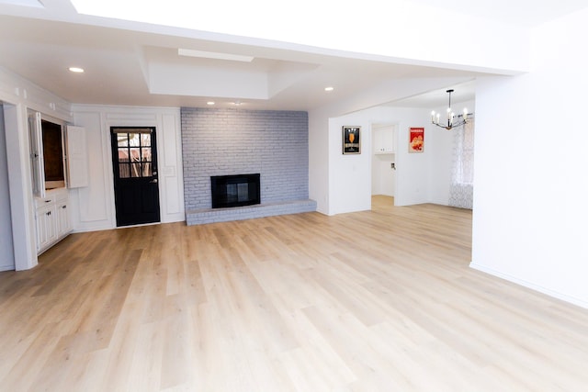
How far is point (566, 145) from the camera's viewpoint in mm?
2748

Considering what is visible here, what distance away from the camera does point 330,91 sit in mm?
5113

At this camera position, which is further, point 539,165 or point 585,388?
point 539,165

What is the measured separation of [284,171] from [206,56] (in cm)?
350

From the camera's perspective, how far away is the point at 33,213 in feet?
13.4

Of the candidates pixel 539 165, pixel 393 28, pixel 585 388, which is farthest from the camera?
pixel 539 165

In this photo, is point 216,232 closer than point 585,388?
No

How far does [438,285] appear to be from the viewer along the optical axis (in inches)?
125

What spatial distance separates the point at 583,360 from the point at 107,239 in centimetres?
609

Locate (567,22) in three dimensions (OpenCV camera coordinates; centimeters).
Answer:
(240, -152, 270)

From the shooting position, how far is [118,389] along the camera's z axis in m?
1.82

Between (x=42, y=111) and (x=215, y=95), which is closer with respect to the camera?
(x=42, y=111)

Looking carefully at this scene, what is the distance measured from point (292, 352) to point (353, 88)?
13.6ft

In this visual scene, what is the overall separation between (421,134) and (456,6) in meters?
6.10

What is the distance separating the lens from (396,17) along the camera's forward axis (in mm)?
2373

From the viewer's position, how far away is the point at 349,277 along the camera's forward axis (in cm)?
342

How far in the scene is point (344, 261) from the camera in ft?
13.0

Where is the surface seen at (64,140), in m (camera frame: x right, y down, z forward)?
(-3.98, -0.97, 5.35)

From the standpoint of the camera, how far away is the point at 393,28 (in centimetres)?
238

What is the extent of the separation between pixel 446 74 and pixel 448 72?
9.6 inches

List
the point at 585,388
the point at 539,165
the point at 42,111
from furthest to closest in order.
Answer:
the point at 42,111
the point at 539,165
the point at 585,388

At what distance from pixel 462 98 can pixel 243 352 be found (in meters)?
6.94

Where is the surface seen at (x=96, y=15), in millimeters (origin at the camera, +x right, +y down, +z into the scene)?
(-1062, -975, 1657)
